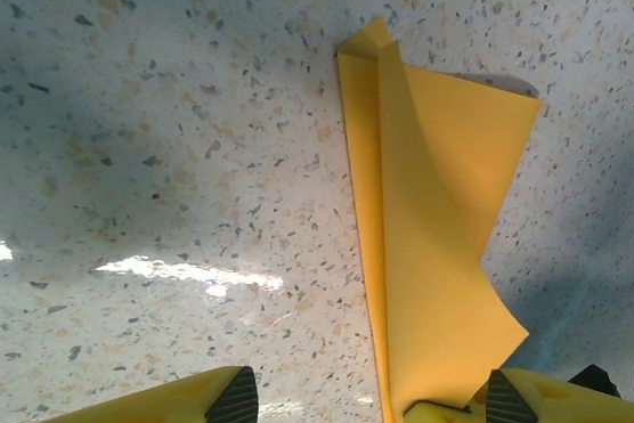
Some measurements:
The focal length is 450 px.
the thin creased orange paper at x=437, y=140 lateral displacement relative to the gripper: right 20 millimeters
the thin creased orange paper at x=437, y=140 offset from the jaw tips along pointing direction: 70 millimeters
